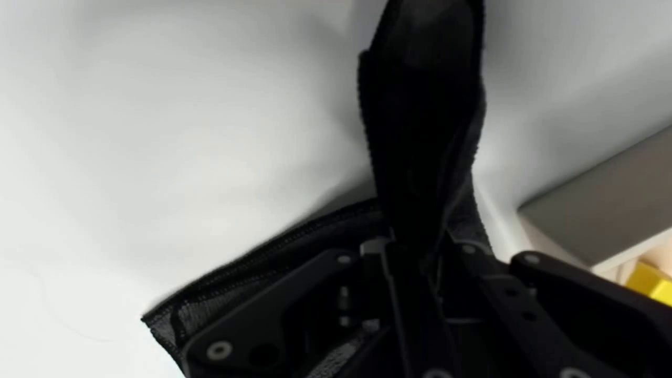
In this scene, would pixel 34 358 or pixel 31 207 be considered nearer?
pixel 31 207

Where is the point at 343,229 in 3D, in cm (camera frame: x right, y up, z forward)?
(0.2, -2.0, 19.8)

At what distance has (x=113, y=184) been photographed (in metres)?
0.19

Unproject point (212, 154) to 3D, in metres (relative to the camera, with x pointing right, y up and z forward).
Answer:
(-0.062, 0.018, 0.191)

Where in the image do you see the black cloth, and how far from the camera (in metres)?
(420, 131), 0.165 metres

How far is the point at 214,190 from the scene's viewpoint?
0.646ft

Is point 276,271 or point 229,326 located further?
point 276,271

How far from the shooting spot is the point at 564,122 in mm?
192

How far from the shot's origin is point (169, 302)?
21.6 centimetres

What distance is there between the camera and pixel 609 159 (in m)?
0.20

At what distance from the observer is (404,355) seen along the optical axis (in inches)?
2.94

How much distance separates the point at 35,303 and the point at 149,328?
0.206ft

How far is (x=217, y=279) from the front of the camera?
0.702 feet

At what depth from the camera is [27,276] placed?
20.9 centimetres

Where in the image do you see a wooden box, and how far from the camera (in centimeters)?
[604,197], 17.9 centimeters

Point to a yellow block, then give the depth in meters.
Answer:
(651, 282), 0.182 meters

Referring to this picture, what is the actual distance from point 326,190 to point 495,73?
0.10m

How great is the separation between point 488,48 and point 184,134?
0.494ft

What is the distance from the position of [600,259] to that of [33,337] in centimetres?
29.5

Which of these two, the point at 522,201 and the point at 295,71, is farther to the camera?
the point at 522,201
